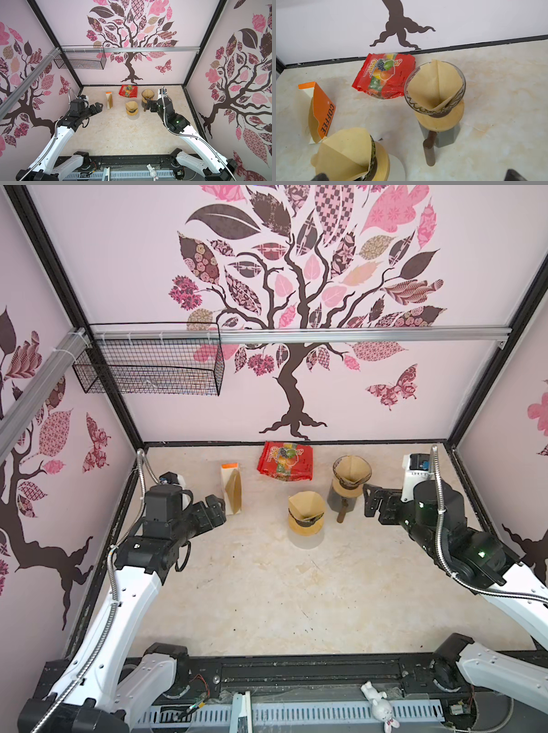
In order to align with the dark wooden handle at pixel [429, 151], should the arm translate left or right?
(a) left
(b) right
(b)
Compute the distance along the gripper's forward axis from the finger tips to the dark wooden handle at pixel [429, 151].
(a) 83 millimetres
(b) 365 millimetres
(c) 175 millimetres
(c)
